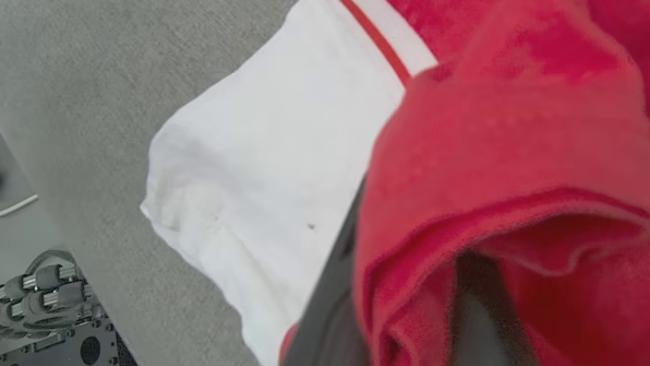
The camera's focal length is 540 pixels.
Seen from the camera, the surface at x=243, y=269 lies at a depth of 18.7cm.
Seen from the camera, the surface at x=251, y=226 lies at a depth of 18.9cm.
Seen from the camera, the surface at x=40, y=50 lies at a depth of 31.0cm.
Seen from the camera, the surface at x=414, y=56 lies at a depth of 15.6cm.
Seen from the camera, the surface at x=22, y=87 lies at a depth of 31.7cm.
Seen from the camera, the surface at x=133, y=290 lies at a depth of 25.1cm.
